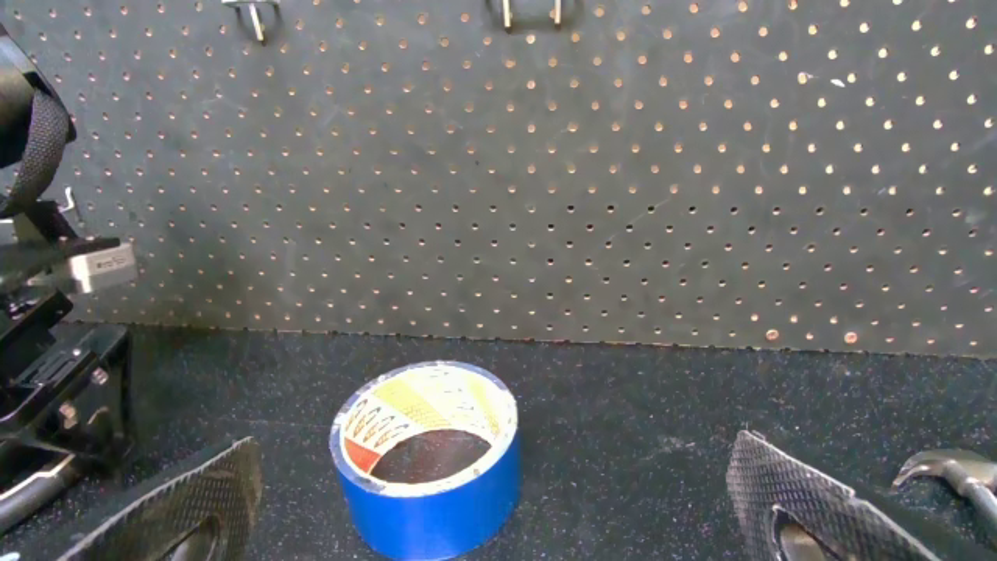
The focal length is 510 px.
1. Sweeping the tape roll at <430, 491> farther from the hammer at <968, 469>: fingers go on which side of the tape roll at <430, 491>, left or right, in the camera view?
Right
2. Pushed sideways the long way to the frame's border, which border does the hammer at <968, 469> hit, right or left?
Left
